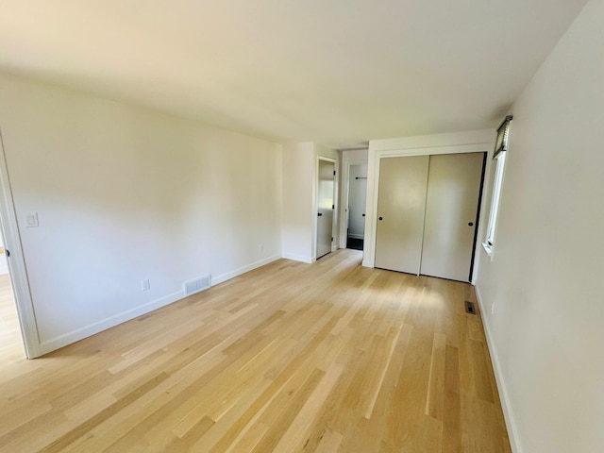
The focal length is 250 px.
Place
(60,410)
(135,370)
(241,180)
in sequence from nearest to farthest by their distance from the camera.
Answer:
1. (60,410)
2. (135,370)
3. (241,180)

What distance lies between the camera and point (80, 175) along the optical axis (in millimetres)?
2244

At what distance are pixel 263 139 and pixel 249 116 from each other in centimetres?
139

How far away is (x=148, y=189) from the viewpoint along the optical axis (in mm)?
2734

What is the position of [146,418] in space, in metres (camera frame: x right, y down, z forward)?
(-0.97, 1.20, 1.56)

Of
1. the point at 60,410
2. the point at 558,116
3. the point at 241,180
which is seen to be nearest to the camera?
the point at 558,116

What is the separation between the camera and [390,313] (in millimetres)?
2875

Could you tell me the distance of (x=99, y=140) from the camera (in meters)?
2.33

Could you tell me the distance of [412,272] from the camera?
4156 mm

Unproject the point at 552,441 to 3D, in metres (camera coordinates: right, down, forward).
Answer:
(1.00, 0.86, 1.00)

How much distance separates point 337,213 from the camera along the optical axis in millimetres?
5617

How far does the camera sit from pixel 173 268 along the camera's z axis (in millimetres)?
3088

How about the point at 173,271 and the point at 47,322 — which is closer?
the point at 47,322

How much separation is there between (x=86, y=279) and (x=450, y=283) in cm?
451

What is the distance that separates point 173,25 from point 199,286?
292cm

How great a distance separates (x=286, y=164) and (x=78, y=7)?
12.1ft

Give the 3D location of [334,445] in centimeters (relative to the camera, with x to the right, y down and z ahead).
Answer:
(18, 123, 140)

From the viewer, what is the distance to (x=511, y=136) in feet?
7.75

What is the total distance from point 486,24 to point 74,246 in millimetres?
3328

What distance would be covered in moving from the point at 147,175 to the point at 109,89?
0.85 m

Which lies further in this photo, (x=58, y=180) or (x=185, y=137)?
(x=185, y=137)

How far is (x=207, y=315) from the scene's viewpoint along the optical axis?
9.16ft
